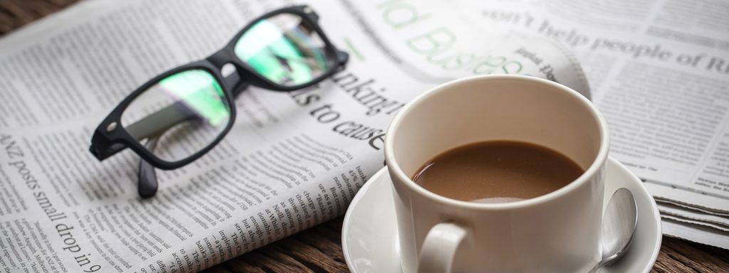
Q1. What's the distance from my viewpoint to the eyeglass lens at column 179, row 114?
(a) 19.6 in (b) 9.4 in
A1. (a) 19.6 in

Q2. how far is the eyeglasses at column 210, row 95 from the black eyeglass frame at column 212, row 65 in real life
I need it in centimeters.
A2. 1.5 cm.

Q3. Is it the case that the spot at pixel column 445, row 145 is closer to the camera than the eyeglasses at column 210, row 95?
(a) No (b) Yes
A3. (b) Yes

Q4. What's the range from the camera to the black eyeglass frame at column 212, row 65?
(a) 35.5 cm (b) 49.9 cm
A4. (b) 49.9 cm

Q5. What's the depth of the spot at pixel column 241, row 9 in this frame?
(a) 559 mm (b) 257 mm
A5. (a) 559 mm

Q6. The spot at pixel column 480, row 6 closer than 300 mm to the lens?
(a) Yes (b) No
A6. (b) No

